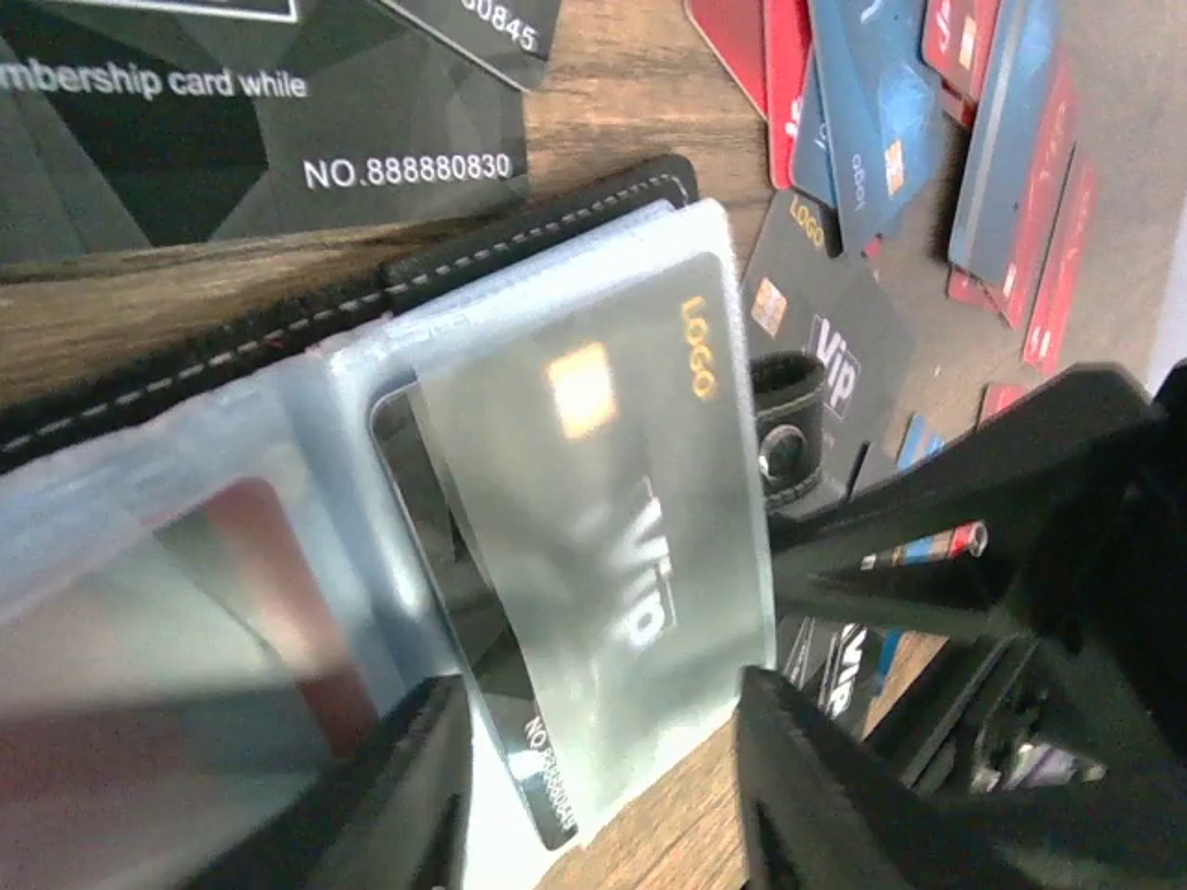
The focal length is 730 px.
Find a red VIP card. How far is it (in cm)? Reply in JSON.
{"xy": [1058, 288], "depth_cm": 29.7}
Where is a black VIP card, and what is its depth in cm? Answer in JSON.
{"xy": [175, 121], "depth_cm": 6.6}
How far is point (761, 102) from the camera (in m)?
0.13
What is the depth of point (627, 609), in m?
0.11
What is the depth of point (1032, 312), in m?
0.28
